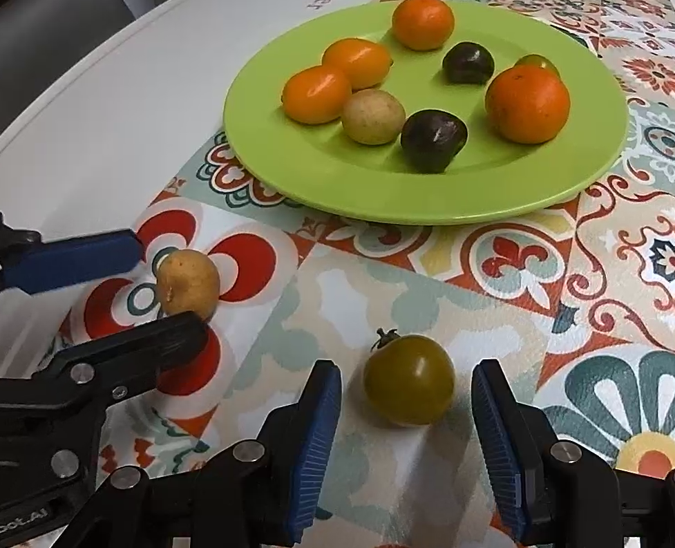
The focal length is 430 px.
(1) what is distance between the point at (594,506) and the point at (390,321)
I need it in cm.
Solution: roughly 10.1 centimeters
(2) Which one is closer up, the point at (614,301) or the point at (594,506)?
Solution: The point at (594,506) is the nearer one.
(3) Find the distance between the point at (390,321) and the camera. I need it in cm.
Solution: Its depth is about 15.1 centimeters.
(4) Depth estimate for the point at (149,401), please. I need it in cm.
Solution: Estimated at 14.9 centimeters.
